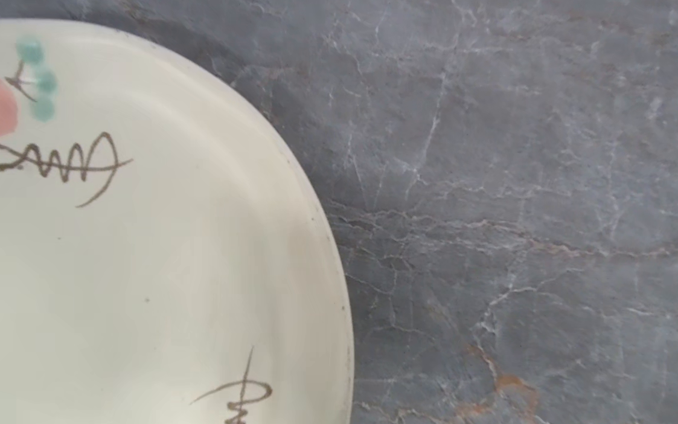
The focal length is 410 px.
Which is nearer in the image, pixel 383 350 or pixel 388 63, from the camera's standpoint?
pixel 383 350

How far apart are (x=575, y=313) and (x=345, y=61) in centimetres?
12.5

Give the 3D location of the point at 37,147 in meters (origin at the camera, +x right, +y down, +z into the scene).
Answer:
(-0.100, -0.019, 0.144)

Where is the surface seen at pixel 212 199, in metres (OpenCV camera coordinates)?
(-0.041, -0.003, 0.138)

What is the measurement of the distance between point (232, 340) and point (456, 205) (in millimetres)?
91

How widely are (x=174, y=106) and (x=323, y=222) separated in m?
0.06

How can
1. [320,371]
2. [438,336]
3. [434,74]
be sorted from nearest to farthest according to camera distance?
[320,371]
[438,336]
[434,74]

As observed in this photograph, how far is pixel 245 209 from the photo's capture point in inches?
5.32

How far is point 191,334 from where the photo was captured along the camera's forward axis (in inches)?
5.29

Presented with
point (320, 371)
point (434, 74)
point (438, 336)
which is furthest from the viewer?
point (434, 74)

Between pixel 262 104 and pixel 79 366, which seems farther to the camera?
pixel 262 104

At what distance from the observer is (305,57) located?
163 mm

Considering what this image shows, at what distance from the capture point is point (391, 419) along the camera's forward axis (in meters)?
0.14

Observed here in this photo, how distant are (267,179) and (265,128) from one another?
1.5 centimetres

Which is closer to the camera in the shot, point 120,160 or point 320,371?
point 320,371

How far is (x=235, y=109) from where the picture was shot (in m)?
0.14

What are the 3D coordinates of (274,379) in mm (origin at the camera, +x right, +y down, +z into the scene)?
(-21, 51, 128)

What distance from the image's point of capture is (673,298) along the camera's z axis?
144 mm

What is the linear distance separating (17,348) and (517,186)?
0.18 m

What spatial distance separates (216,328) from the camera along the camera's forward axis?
134mm

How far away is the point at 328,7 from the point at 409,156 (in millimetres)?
64

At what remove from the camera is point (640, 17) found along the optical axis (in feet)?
0.56

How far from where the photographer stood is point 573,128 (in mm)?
159
